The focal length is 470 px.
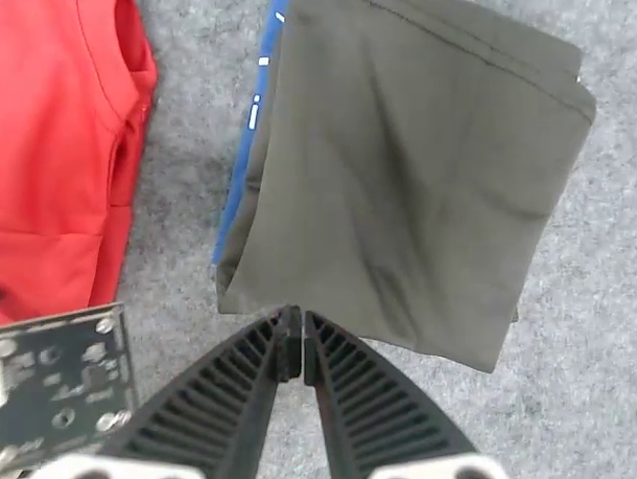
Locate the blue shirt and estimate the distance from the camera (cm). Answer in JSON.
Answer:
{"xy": [241, 186], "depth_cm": 24.3}

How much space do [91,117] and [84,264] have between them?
74 mm

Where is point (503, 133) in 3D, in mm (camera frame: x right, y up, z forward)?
(86, 49, 217)

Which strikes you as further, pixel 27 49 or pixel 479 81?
pixel 27 49

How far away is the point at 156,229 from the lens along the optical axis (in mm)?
270

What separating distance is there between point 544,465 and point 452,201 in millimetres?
236

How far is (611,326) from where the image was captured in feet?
1.10

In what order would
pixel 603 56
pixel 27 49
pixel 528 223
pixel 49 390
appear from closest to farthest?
1. pixel 49 390
2. pixel 528 223
3. pixel 27 49
4. pixel 603 56

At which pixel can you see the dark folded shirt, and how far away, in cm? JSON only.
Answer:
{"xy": [408, 172], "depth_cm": 23.0}

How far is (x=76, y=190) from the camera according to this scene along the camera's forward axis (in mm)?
243

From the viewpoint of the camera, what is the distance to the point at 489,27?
217mm

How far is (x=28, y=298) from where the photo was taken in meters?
0.24

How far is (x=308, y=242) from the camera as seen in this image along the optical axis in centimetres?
22.4

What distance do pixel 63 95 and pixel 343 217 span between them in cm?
15.2

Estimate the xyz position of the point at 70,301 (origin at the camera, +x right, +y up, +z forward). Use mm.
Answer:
(-124, -31, 241)

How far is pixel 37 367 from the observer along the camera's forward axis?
123mm

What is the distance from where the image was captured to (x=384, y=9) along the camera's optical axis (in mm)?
220

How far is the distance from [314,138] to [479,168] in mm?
79

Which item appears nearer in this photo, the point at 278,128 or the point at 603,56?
the point at 278,128
